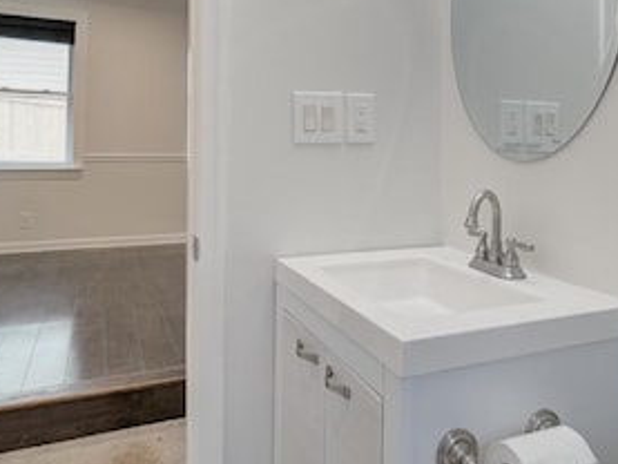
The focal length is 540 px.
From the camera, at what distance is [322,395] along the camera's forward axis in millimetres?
1103

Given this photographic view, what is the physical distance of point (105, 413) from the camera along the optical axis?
2428mm

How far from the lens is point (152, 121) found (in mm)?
5422

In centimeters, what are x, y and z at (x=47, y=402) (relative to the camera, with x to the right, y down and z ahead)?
(-99, 62, 235)

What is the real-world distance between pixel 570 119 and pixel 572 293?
0.34 metres

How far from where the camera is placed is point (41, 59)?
5006 mm

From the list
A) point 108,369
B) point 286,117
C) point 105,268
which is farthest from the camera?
point 105,268

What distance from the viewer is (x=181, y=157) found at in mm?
5610

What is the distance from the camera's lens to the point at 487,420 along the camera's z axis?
2.86ft

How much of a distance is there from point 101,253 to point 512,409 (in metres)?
4.86

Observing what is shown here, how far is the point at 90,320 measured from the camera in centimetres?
334

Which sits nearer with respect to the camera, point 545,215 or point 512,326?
point 512,326

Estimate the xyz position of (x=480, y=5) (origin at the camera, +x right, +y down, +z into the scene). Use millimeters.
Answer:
(437, -574, 1241)

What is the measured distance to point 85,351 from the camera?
2857 mm

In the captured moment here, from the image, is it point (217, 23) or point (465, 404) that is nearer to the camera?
point (465, 404)

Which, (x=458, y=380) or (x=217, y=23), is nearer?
(x=458, y=380)

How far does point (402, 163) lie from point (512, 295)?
0.50m

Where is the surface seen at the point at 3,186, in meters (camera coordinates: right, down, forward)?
(-2.68, -0.48, 5.10)

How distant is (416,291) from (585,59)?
67 centimetres

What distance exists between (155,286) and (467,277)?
3197 mm

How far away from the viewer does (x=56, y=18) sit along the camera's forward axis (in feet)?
16.1

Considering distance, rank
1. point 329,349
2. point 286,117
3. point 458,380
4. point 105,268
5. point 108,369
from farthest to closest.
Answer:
1. point 105,268
2. point 108,369
3. point 286,117
4. point 329,349
5. point 458,380

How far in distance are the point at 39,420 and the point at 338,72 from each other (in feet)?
6.09
